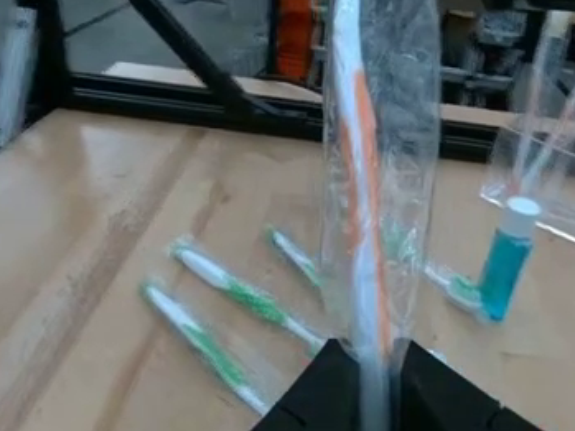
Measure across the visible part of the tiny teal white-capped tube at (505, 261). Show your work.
True span ≈ 9.1 cm
Endpoints: (486, 316), (528, 200)
Apparent span = √((528 - 486)² + (316 - 200)²) = 123 px
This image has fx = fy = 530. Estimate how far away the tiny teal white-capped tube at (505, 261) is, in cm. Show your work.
Distance from the camera = focal length · true span / apparent span = 530 · 9.1 / 123 = 39.2 cm
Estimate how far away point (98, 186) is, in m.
0.488
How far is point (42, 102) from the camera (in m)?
0.600
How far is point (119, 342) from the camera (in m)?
0.340
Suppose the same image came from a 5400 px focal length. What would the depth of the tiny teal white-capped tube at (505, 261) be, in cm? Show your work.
Distance from the camera = focal length · true span / apparent span = 5400 · 9.1 / 123 = 399.5 cm
